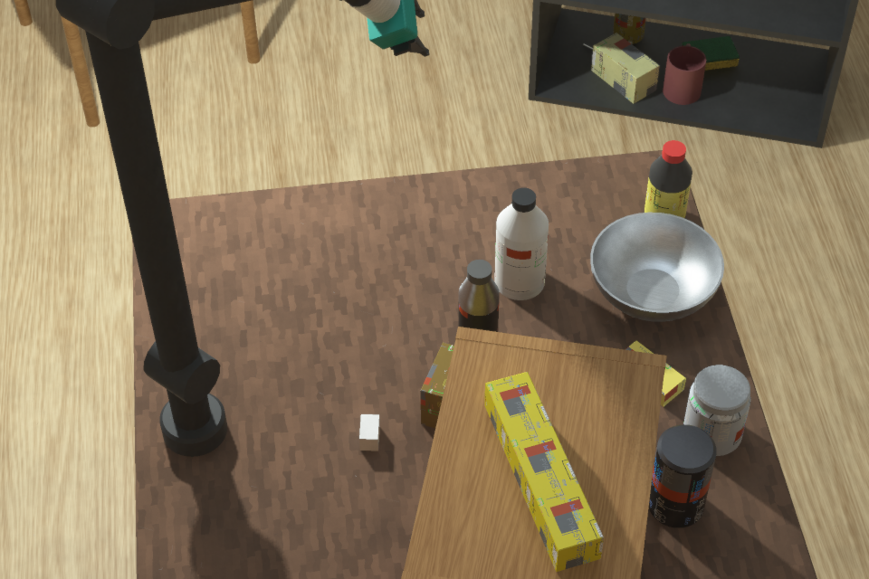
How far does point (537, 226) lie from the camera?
2.000 metres

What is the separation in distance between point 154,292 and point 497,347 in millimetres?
379

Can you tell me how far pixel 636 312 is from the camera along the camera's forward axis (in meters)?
2.008

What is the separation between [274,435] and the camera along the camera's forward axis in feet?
6.403

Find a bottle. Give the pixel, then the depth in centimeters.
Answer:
[669, 181], 208.5 centimeters

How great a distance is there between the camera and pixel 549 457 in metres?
1.502

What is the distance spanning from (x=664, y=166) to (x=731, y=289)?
3.432ft

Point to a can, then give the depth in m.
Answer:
[682,475], 1.776 m

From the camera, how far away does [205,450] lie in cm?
192.4

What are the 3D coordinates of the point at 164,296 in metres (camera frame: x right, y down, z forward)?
(-0.291, 0.007, 1.724)

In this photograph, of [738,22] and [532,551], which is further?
[738,22]

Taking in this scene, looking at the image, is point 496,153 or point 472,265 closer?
point 472,265

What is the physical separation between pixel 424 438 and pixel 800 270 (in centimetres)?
138.6

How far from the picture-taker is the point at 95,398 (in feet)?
9.593

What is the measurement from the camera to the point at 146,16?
4.751ft

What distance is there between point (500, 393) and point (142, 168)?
0.414m

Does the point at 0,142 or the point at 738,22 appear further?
the point at 0,142

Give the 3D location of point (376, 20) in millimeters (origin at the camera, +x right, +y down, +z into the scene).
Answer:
(-67, -309, 1840)

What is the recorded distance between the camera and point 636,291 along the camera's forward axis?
6.855 feet
